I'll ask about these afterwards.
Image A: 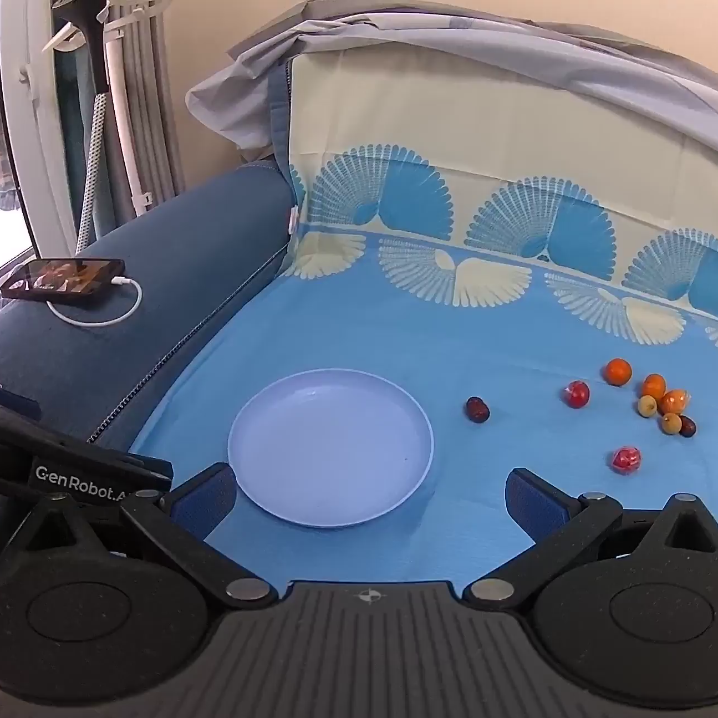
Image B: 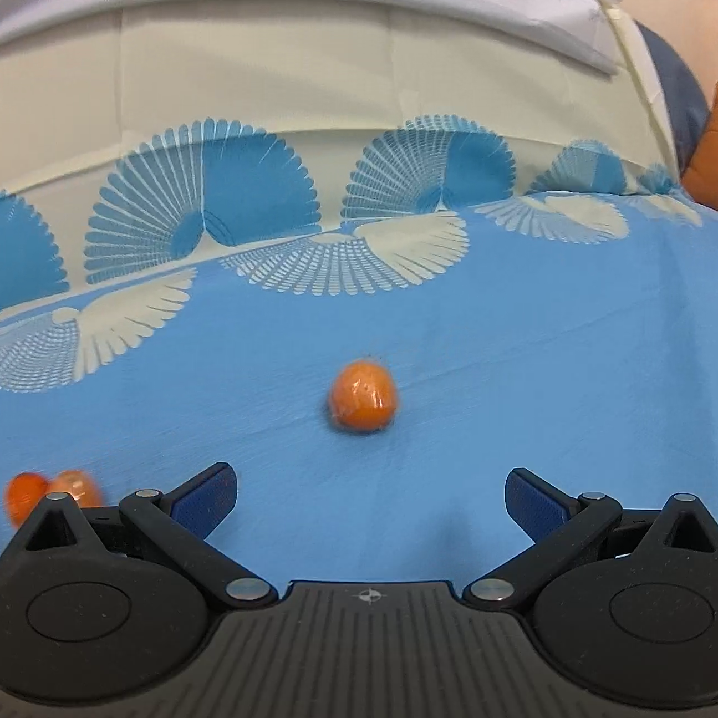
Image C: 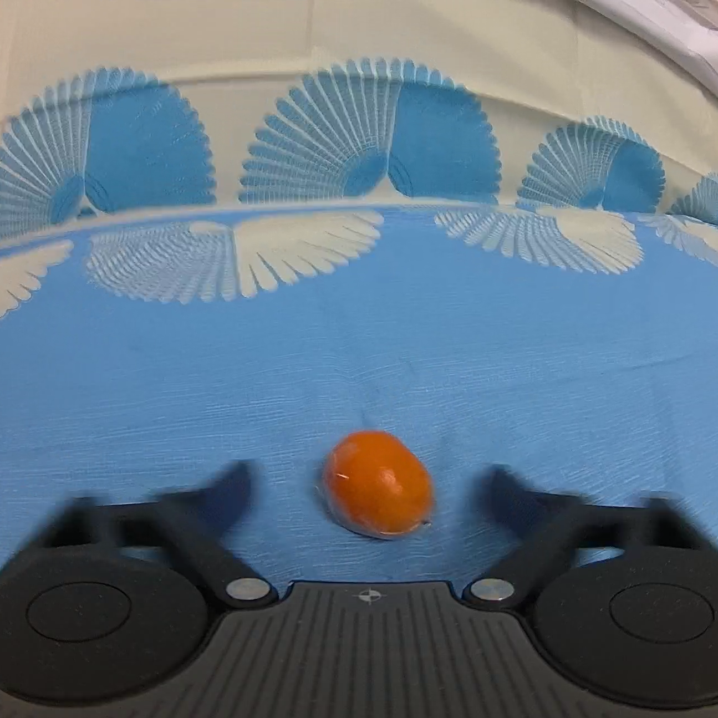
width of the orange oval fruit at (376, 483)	1.4 in
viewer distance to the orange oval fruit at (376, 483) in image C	5.0 in
